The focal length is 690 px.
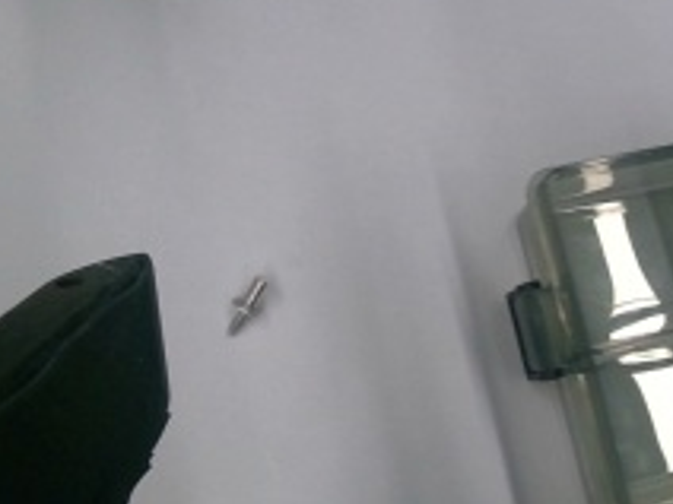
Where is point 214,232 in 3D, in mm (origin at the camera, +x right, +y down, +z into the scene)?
(-36, -6, 216)

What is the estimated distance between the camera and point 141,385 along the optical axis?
85 mm

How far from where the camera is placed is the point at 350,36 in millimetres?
226

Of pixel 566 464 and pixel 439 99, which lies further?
pixel 439 99

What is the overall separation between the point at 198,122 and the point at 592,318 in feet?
0.45

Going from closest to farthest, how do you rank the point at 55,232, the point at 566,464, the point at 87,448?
the point at 87,448 < the point at 566,464 < the point at 55,232

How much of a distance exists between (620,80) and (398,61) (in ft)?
0.24

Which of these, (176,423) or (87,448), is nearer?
(87,448)

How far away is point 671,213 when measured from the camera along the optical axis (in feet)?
0.68

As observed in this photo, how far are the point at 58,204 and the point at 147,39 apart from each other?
5.9 cm

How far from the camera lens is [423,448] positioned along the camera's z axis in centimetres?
20.1

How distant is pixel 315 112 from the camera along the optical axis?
0.22 metres

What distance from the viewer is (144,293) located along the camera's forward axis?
3.41 inches

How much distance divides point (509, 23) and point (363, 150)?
6.7 cm

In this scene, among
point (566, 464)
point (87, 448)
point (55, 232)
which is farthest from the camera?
point (55, 232)

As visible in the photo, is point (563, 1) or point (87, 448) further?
point (563, 1)

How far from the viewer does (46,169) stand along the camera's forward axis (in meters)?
0.22

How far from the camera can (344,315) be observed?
209 mm

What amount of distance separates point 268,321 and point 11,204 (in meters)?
0.09

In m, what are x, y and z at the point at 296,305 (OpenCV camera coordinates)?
(-0.011, 0.016, 0.210)

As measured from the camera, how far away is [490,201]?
213 millimetres

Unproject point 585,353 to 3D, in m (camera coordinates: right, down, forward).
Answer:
(0.061, 0.025, 0.164)

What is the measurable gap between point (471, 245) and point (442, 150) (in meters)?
0.03
